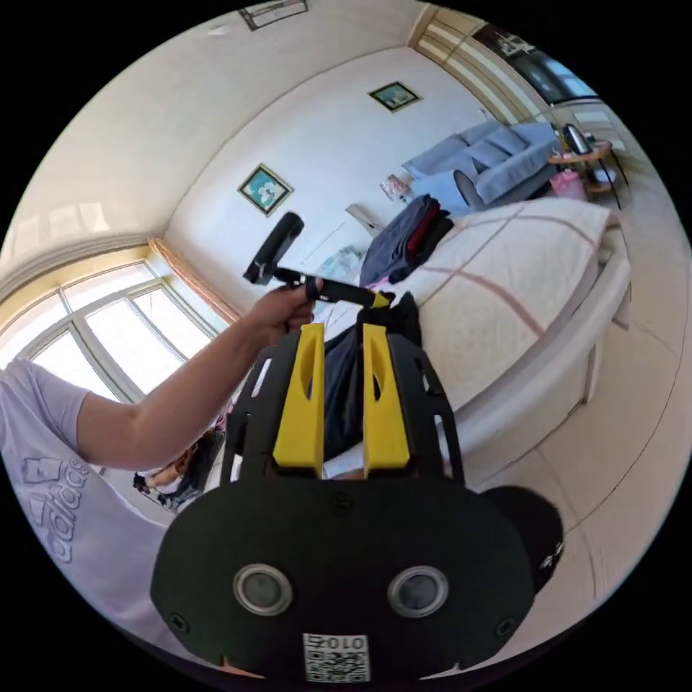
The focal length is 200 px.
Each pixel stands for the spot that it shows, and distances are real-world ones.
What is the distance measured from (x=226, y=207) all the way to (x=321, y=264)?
1.446 meters

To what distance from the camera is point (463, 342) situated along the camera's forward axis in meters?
0.226

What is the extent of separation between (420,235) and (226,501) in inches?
23.66

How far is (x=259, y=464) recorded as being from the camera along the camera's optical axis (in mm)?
56

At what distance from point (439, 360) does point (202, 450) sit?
0.908m

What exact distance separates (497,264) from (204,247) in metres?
2.978

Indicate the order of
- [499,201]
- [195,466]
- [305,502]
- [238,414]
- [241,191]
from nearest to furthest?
[305,502] → [238,414] → [195,466] → [499,201] → [241,191]

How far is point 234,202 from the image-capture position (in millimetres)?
1793

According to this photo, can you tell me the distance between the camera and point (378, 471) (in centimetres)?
6.0

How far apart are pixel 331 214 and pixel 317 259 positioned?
1.730 feet

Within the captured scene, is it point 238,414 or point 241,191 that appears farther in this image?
point 241,191

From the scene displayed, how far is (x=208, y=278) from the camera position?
219.4 cm

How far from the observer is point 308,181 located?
1709 mm

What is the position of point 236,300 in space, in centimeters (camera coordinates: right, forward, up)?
(-143.9, 234.8, 68.5)

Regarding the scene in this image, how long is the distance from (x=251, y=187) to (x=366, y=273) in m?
2.260

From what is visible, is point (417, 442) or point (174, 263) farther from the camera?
point (174, 263)

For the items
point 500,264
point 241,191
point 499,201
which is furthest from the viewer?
point 241,191

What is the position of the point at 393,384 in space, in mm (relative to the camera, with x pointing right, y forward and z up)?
(20, 84, -13)

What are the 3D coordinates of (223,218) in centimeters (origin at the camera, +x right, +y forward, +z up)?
(-150.1, 186.9, 164.3)

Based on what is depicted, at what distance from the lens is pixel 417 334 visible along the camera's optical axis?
0.937ft

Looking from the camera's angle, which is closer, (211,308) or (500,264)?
(500,264)

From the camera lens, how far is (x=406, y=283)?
18.75 inches

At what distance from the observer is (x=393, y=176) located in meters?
1.510
